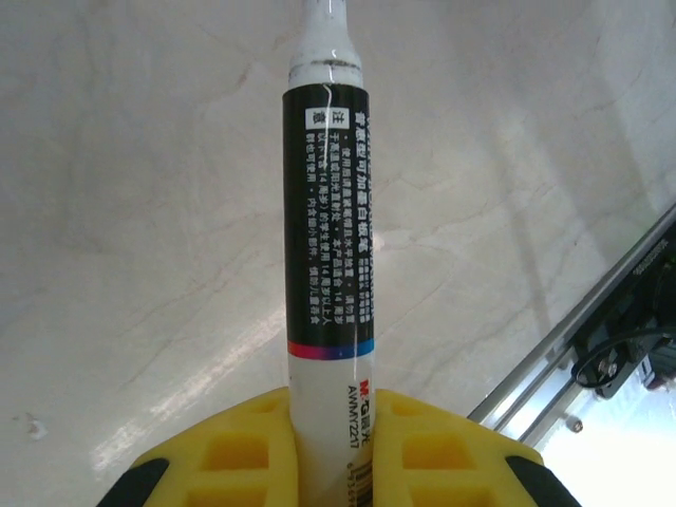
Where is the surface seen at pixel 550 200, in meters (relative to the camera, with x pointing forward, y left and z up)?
(0.270, -0.143, 0.036)

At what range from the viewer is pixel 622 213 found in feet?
1.01

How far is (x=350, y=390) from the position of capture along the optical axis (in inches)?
2.61

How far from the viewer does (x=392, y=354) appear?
0.23 meters

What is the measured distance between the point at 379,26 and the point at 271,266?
0.407ft

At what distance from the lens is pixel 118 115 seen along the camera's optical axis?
0.15 metres

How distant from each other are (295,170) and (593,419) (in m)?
0.38

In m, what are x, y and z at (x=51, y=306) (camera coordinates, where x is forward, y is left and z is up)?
(0.153, 0.105, -0.019)

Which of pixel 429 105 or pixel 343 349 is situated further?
pixel 429 105

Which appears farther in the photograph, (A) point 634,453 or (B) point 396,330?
(A) point 634,453

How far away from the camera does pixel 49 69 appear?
142mm

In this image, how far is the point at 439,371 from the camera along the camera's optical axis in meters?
0.25

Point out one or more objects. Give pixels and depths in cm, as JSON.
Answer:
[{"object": "thick marker pen", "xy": [325, 211], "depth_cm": 6.4}]

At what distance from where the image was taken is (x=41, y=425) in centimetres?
15.8

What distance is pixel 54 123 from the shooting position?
14.5cm

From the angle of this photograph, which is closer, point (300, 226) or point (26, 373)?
point (300, 226)

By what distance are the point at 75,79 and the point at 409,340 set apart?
195 millimetres

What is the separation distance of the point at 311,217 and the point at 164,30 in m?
0.14
